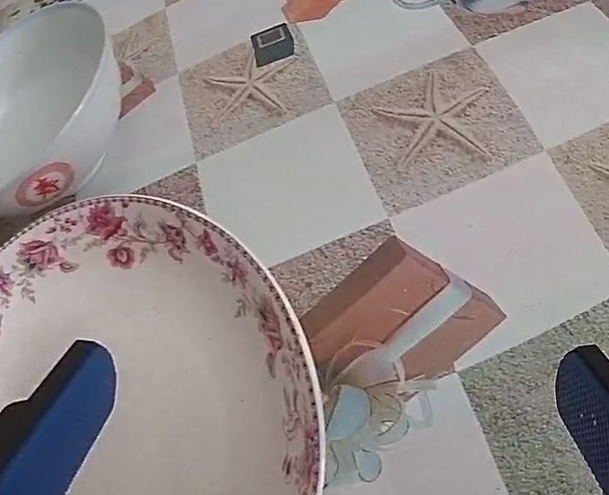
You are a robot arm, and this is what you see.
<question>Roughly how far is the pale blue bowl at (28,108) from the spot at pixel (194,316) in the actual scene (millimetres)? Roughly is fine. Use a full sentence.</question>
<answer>Going straight from the pale blue bowl at (28,108) to the spot at pixel (194,316) covers 155 millimetres.</answer>
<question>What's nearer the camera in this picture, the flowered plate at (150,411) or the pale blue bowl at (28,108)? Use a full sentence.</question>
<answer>Weighing the flowered plate at (150,411) against the pale blue bowl at (28,108) for camera distance, the nearer is the flowered plate.</answer>
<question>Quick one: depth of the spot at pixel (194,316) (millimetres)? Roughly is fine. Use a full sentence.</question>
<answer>The spot at pixel (194,316) lies at roughly 193 millimetres from the camera.</answer>
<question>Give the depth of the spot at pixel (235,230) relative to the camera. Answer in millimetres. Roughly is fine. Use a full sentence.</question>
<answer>From where the picture was taken, the spot at pixel (235,230) is about 211 millimetres away.</answer>
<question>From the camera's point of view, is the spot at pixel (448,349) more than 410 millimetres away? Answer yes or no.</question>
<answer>no</answer>
